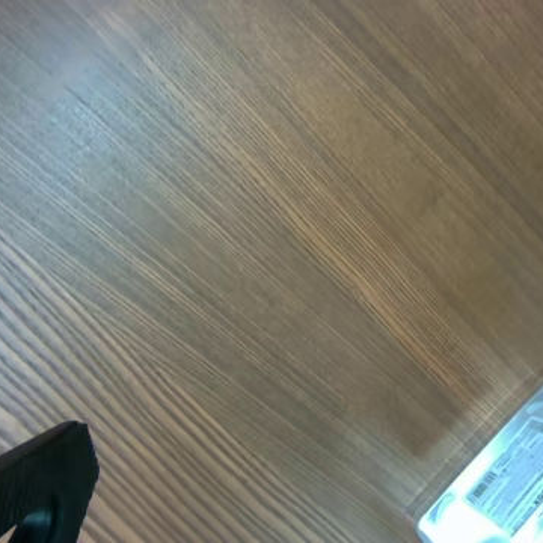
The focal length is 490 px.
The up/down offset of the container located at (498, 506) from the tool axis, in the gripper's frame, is 195 mm down.
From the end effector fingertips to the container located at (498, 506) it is 264 mm.
